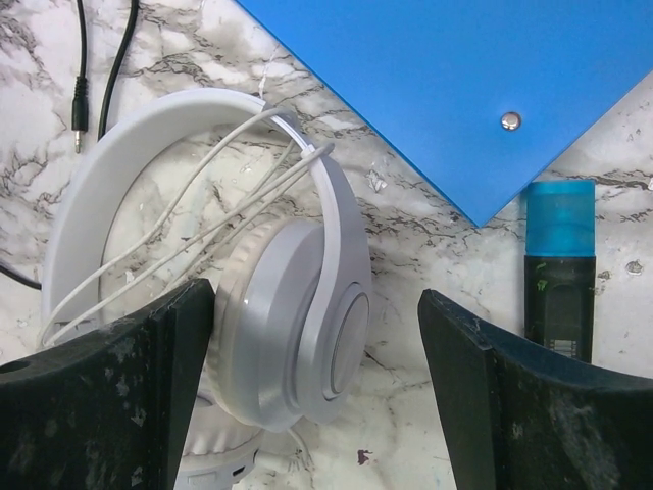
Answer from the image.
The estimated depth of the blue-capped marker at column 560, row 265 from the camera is 16.6 cm.
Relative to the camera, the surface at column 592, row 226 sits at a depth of 16.6 cm.
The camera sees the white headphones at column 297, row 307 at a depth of 13.7 cm.
